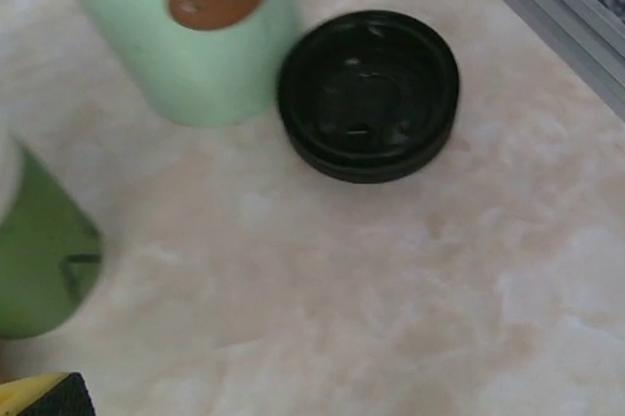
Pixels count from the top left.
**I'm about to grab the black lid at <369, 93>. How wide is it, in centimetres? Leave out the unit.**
8.8

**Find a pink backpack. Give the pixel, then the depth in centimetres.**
not found

